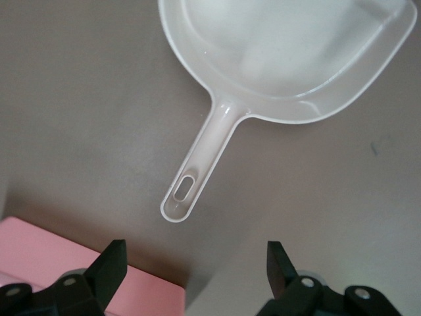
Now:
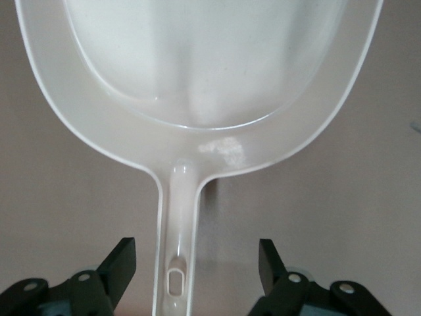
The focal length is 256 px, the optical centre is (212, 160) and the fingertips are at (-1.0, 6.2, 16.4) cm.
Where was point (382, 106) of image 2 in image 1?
[361, 123]
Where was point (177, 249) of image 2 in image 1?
[195, 163]
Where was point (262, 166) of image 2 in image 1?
[283, 122]
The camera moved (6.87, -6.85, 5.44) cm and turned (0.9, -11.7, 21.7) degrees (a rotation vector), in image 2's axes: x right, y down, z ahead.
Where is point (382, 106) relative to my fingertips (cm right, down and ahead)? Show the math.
Same point in image 1: (361, 123)
Lens distortion: small
Without the rotation = (361, 123) rotated by (-0.9, 11.7, -21.7) degrees = (410, 51)
Shift in y = 51 - 106 = -55 px
Pixels from centre = 51 - 160 = -109 px
Depth = (focal length * move down - pixels from centre * move ahead) / shift = (256 * (-6.85) - (-109) * 5.44) / (-55) = (-1753.6 - (-592.96)) / (-55) = -1160.64 / (-55) = 21.1 cm
Right of the camera ≈ 14.2 cm
Down from the camera ≈ -4.5 cm
Offset = (right, down, depth) - fingertips = (14.2, -4.5, 21.1) - (-1.0, 6.2, 16.4) = (15.2, -10.7, 4.7) cm
Is that point where the fingertips would close? no
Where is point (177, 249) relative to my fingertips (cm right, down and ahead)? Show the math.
Same point in image 1: (195, 163)
Lens distortion: small
Without the rotation = (195, 163) rotated by (-0.9, 11.7, -21.7) degrees = (249, 163)
Shift in y = 163 - 249 = -86 px
Pixels from centre = 163 - 160 = 3 px
Depth = (focal length * move down - pixels from centre * move ahead) / shift = (256 * (-6.85) - 3 * 5.44) / (-86) = (-1753.6 - 16.32) / (-86) = -1769.92 / (-86) = 20.6 cm
Right of the camera = (x - centre x) * depth / focal length = (177 - 212) * 20.6 / 256 = -2.8 cm
Down from the camera = (y - centre y) * depth / focal length = (249 - 160) * 20.6 / 256 = 7.2 cm
Offset = (right, down, depth) - fingertips = (-2.8, 7.2, 20.6) - (-1.0, 6.2, 16.4) = (-1.8, 1.0, 4.2) cm
Is that point where the fingertips would close? no
